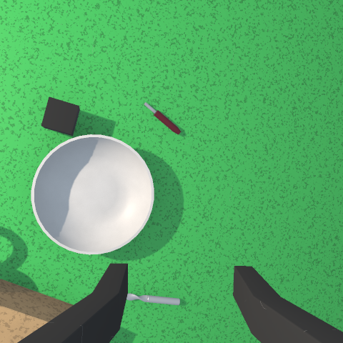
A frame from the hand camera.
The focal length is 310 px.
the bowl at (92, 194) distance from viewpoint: 37.3 centimeters
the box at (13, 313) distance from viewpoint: 30.7 centimeters
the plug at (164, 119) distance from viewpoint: 38.7 centimeters
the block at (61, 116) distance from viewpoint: 33.1 centimeters
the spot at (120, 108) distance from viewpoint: 38.0 centimeters
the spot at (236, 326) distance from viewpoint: 43.9 centimeters
